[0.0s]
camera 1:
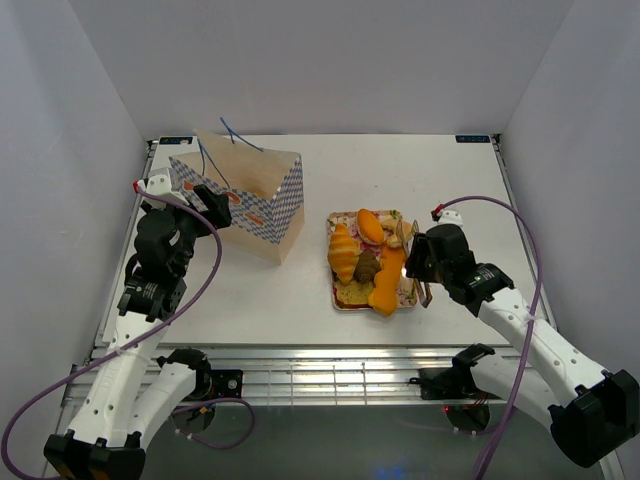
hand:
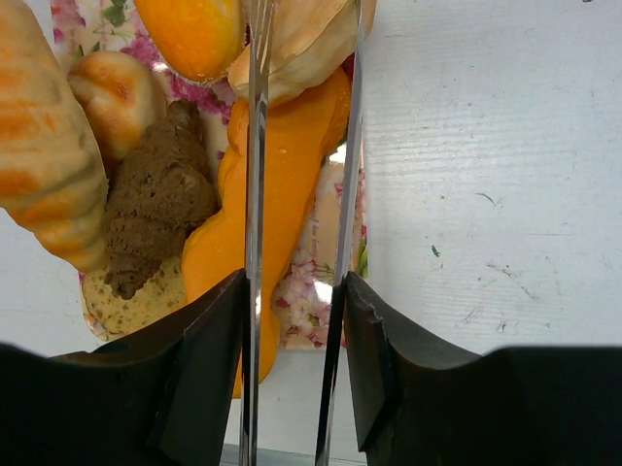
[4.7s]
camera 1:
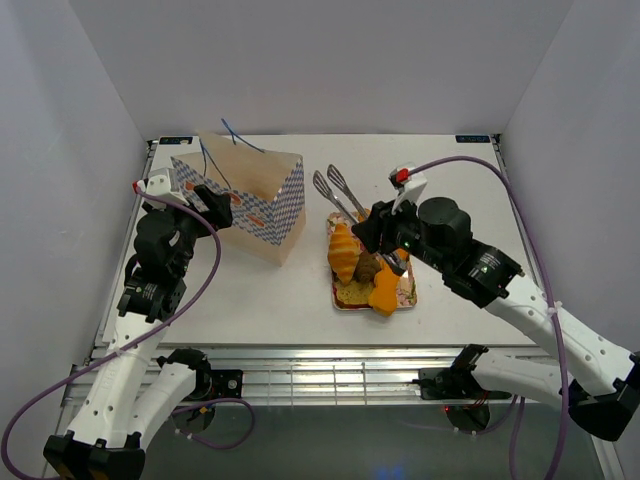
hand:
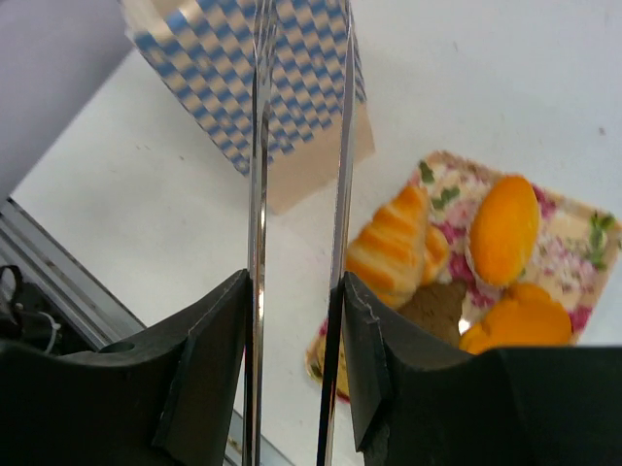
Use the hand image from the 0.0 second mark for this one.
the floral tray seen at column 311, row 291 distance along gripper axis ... 0.06m
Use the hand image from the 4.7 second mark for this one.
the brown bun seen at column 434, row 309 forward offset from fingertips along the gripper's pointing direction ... 0.09m
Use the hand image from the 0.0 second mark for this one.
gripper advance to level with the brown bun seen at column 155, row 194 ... 0.07m
